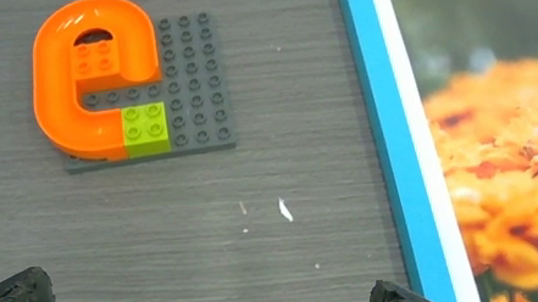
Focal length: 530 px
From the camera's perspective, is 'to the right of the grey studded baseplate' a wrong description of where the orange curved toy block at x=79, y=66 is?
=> Yes.
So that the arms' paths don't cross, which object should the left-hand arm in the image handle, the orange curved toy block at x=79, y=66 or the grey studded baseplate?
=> The orange curved toy block.
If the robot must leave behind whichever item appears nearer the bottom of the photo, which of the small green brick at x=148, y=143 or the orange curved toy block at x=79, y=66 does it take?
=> The orange curved toy block.
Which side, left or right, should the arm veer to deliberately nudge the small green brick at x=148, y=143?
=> Left.
